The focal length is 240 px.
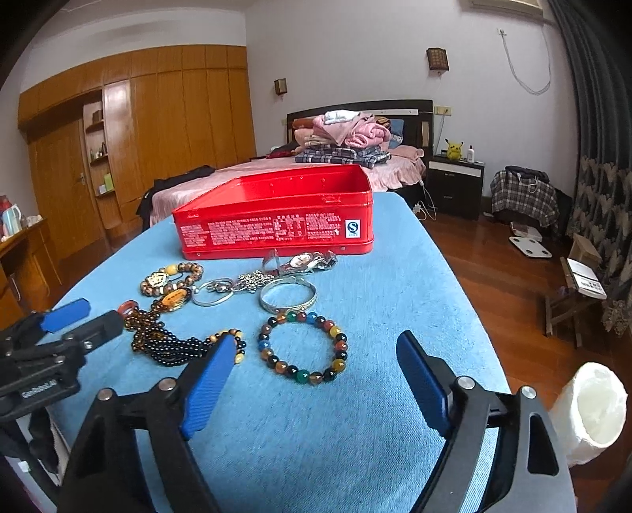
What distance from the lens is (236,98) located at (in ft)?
9.70

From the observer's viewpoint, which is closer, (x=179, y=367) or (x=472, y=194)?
(x=179, y=367)

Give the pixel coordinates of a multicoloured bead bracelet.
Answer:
[303,347]

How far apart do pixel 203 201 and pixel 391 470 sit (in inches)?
15.17

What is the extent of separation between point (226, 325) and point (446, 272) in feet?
0.68

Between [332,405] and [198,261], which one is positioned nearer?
[332,405]

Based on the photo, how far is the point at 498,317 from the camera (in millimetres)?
787

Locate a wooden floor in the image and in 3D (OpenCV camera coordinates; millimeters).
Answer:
(494, 284), at (884, 75, 969)

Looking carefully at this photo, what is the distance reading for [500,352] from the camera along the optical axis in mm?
640

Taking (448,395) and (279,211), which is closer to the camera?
(448,395)

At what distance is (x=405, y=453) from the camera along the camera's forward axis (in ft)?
0.28

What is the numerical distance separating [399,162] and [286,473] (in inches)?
76.47

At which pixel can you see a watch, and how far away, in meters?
(308, 261), 0.235 meters

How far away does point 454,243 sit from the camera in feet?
4.51

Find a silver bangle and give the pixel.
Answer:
(288, 296)

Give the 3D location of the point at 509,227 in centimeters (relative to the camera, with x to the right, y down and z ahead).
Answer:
(162.1, -35.1, 154.2)

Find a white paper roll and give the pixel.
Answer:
[593,407]

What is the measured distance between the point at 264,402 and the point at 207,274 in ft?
0.59

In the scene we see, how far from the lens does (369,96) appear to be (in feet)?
6.90

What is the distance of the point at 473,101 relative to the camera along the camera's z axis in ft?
4.79

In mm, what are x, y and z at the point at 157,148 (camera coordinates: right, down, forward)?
(-2080, -1578, 2378)

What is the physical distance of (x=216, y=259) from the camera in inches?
11.30
